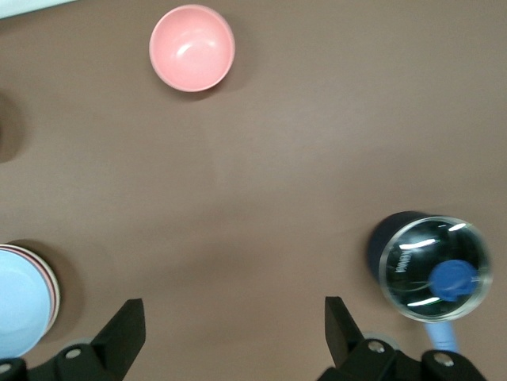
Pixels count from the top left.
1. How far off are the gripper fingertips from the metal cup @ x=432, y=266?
43.0 cm
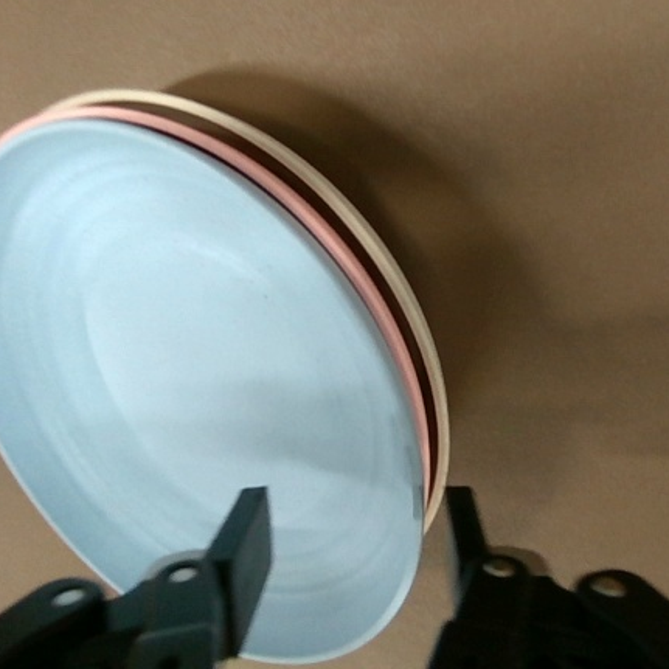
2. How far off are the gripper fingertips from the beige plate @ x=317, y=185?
9.1 cm
